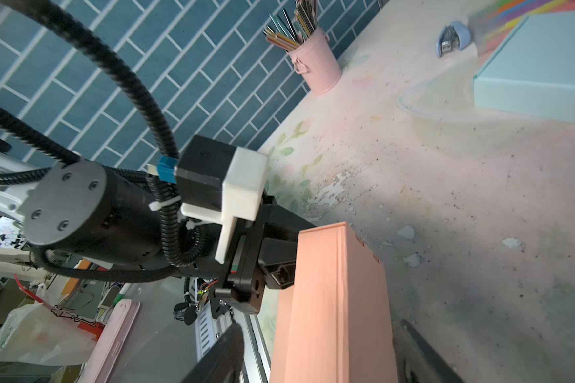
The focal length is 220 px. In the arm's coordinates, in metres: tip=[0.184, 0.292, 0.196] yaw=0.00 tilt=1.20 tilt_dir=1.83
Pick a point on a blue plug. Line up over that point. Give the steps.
Blue plug: at (164, 169)
Where the gripper would land: (359, 347)
Error right in the picture ≈ -0.067 m
Error up in the picture ≈ 0.079 m
Picture right, in the arm's axes = (cos(yaw), sin(yaw)) = (cos(0.00), sin(0.00)) = (1.000, 0.000)
Picture up, in the arm's axes = (-sin(yaw), cos(yaw)) = (0.000, 1.000)
Move = error right · picture right + error up · picture up = -0.067 · (1.000, 0.000) + 0.079 · (0.000, 1.000) = (-0.067, 0.079) m
New position = tip + move = (0.184, 0.292) + (-0.067, 0.079) = (0.117, 0.371) m
Length of the move = √((-0.067)² + 0.079²) = 0.104 m
Lined up to begin with (within 0.02 m)? 0.104 ≥ 0.02, so no
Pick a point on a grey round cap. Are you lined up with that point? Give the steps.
Grey round cap: at (63, 197)
Where the gripper would land: (359, 347)
Error right in the picture ≈ -0.138 m
Error up in the picture ≈ 0.074 m
Picture right, in the arm's axes = (cos(yaw), sin(yaw)) = (cos(0.00), sin(0.00)) = (1.000, 0.000)
Picture up, in the arm's axes = (-sin(yaw), cos(yaw)) = (0.000, 1.000)
Move = error right · picture right + error up · picture up = -0.138 · (1.000, 0.000) + 0.074 · (0.000, 1.000) = (-0.138, 0.074) m
New position = tip + move = (0.184, 0.292) + (-0.138, 0.074) = (0.046, 0.366) m
Length of the move = √((-0.138)² + 0.074²) = 0.157 m
Lined up (within 0.02 m)? 0.157 ≥ 0.02, so no
